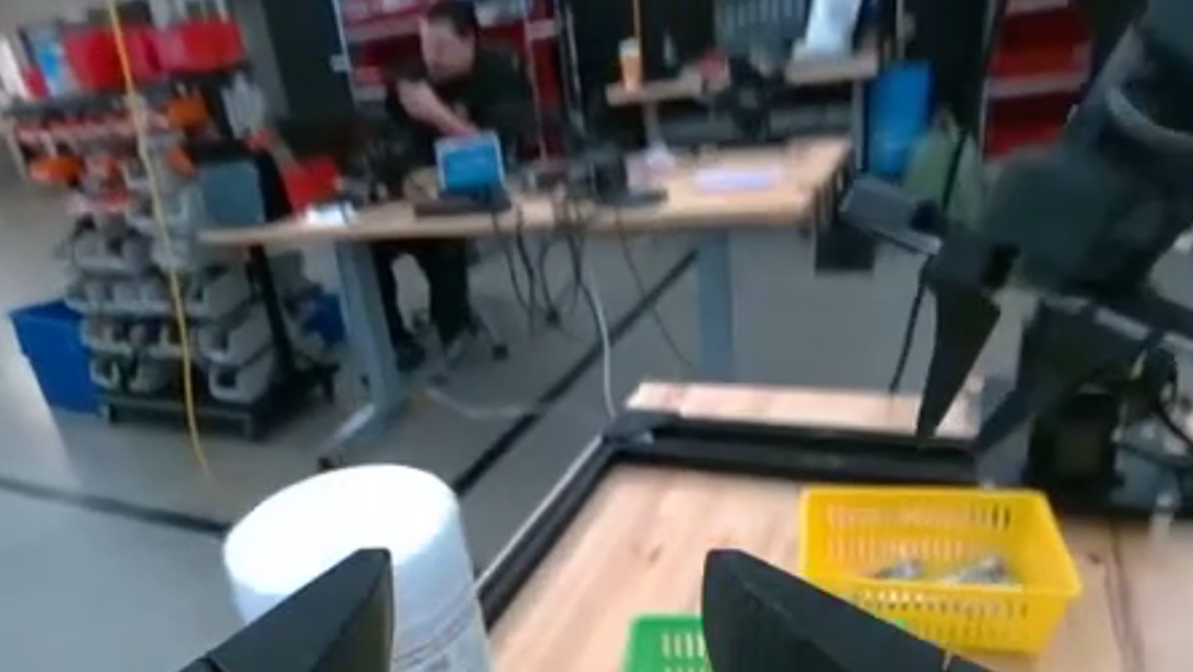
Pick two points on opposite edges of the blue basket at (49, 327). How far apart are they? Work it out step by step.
Actual size ≈ 47.1 cm
Opposite edges: (40, 303), (71, 411)
Size in the image = √((71 - 40)² + (411 - 303)²) = 112 px
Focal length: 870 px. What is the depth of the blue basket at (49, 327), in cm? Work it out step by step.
Depth = focal length · actual size / size in the image = 870 · 47.1 / 112 = 365.9 cm
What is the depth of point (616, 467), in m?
0.809
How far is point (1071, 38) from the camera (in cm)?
346.1
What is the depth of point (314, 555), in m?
0.365
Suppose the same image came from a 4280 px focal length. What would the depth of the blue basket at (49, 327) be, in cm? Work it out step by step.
Depth = focal length · actual size / size in the image = 4280 · 47.1 / 112 = 1799.9 cm
